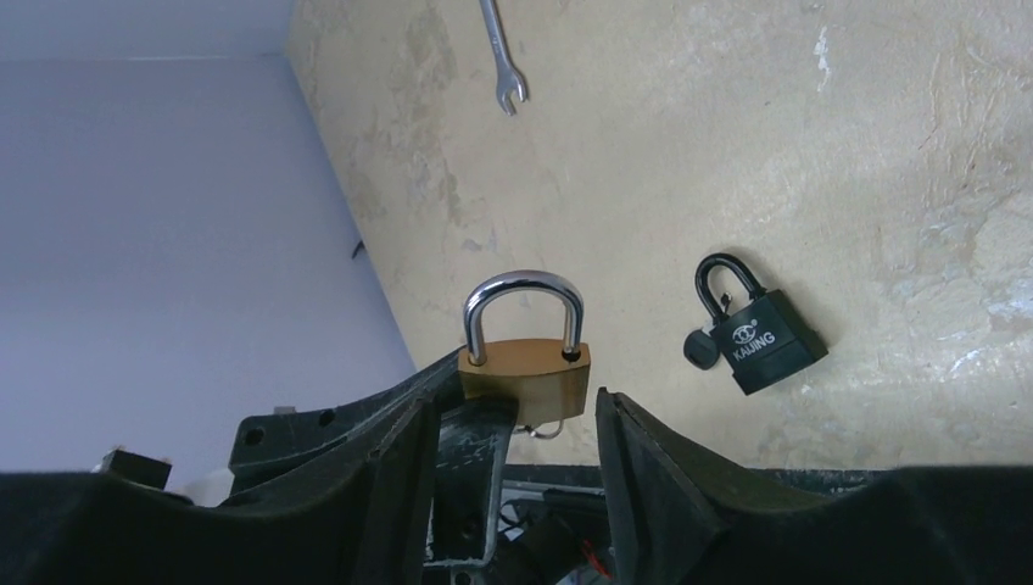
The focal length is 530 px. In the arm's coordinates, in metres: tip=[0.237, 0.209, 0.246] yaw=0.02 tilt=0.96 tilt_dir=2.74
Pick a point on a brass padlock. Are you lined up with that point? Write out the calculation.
Brass padlock: at (532, 371)
Going straight down, the gripper lands at: (519, 393)
Error right in the image: about 0.001 m
Error up in the image: about 0.006 m
Image right, in the arm's axes = (cos(yaw), sin(yaw)) = (cos(0.02), sin(0.02)) = (1.000, 0.020)
Image up, in the arm's axes = (-sin(yaw), cos(yaw)) = (-0.020, 1.000)
Move = error right * image right + error up * image up = 0.001 * (1.000, 0.020) + 0.006 * (-0.020, 1.000) = (0.001, 0.006) m
Target = tip + move = (0.237, 0.209) + (0.001, 0.006) = (0.238, 0.215) m
Distance to move = sqrt(0.001^2 + 0.006^2) = 0.006 m
Lined up (within 0.02 m)? 0.006 < 0.02, so yes
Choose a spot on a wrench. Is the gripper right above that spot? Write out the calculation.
Wrench: at (511, 84)
Going straight down, the gripper lands at: (519, 393)
Error right in the image: about -0.289 m
Error up in the image: about 0.049 m
Image right, in the arm's axes = (cos(yaw), sin(yaw)) = (cos(0.02), sin(0.02)) = (1.000, 0.020)
Image up, in the arm's axes = (-sin(yaw), cos(yaw)) = (-0.020, 1.000)
Move = error right * image right + error up * image up = -0.289 * (1.000, 0.020) + 0.049 * (-0.020, 1.000) = (-0.290, 0.043) m
Target = tip + move = (0.237, 0.209) + (-0.290, 0.043) = (-0.053, 0.252) m
Distance to move = sqrt((-0.290)^2 + 0.043^2) = 0.293 m
Lined up (within 0.02 m)? 0.293 >= 0.02, so no
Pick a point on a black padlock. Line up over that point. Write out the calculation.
Black padlock: at (769, 344)
Going straight down, the gripper lands at: (519, 393)
Error right in the image: about -0.027 m (as if seen from straight overhead; perspective puts the point's pixel right of the landing spot)
Error up in the image: about -0.075 m (as if seen from straight overhead; perspective puts the point's pixel above the landing spot)
Image right, in the arm's axes = (cos(yaw), sin(yaw)) = (cos(0.02), sin(0.02)) = (1.000, 0.020)
Image up, in the arm's axes = (-sin(yaw), cos(yaw)) = (-0.020, 1.000)
Move = error right * image right + error up * image up = -0.027 * (1.000, 0.020) + (-0.075) * (-0.020, 1.000) = (-0.025, -0.076) m
Target = tip + move = (0.237, 0.209) + (-0.025, -0.076) = (0.212, 0.133) m
Distance to move = sqrt((-0.025)^2 + (-0.076)^2) = 0.080 m
Lined up to begin with (within 0.02 m)? 0.080 >= 0.02, so no
